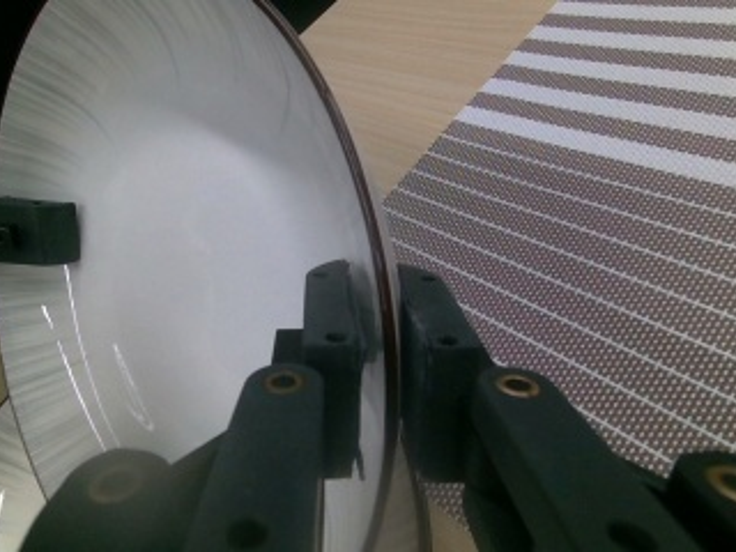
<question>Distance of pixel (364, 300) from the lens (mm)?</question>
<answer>roughly 99mm</answer>
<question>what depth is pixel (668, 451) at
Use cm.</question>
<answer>roughly 14.8cm</answer>
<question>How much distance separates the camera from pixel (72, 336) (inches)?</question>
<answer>roughly 6.7in</answer>
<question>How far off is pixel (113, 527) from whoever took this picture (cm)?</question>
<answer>roughly 4.7cm</answer>
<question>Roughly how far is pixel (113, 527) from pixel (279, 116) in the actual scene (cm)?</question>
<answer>roughly 9.7cm</answer>
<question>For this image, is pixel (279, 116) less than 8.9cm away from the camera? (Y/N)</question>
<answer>N</answer>
